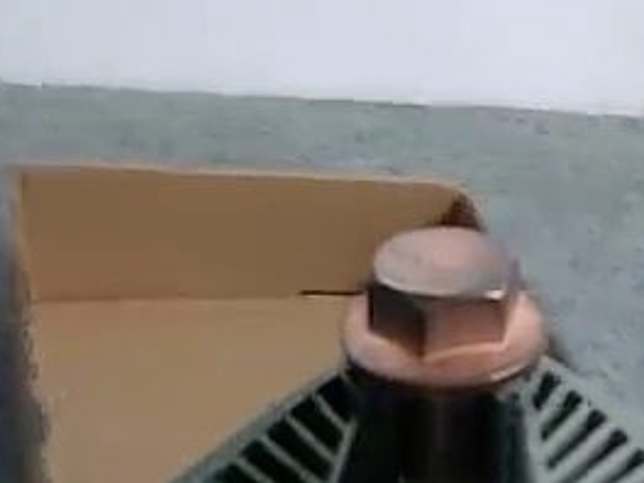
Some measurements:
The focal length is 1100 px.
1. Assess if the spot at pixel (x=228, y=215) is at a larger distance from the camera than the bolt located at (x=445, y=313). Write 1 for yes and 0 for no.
1
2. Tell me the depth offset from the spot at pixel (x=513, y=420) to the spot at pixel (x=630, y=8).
By about 49.2 centimetres.
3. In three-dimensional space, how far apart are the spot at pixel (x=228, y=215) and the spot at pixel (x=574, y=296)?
Just about 16.2 centimetres.
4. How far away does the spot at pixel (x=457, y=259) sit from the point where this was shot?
It's 11.7 centimetres away.
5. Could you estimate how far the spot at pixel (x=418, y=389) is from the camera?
11.3 centimetres from the camera.
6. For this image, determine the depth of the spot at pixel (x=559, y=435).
10.5 centimetres or so.
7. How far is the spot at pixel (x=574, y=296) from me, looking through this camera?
Depth: 46.1 centimetres.
